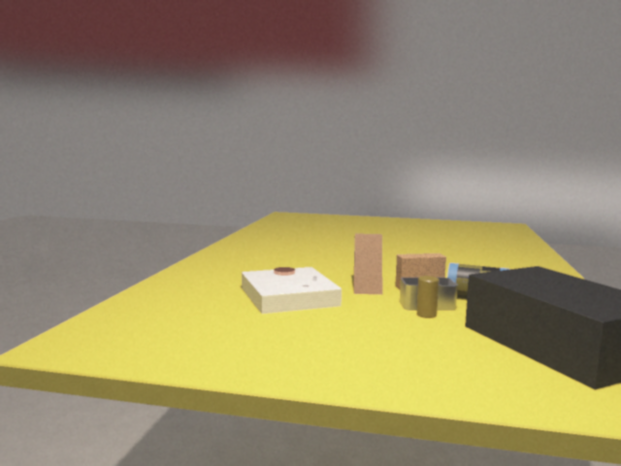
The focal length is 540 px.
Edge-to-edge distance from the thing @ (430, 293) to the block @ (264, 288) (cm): 12.4
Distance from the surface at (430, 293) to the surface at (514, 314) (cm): 14.8
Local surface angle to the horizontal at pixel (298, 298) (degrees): 90
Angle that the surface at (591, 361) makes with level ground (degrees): 90
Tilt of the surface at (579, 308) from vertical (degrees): 88
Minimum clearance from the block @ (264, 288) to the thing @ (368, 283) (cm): 4.8
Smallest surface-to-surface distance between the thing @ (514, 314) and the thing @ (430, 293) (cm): 5.3
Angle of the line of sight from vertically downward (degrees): 79
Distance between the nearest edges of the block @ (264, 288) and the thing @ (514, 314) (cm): 20.2
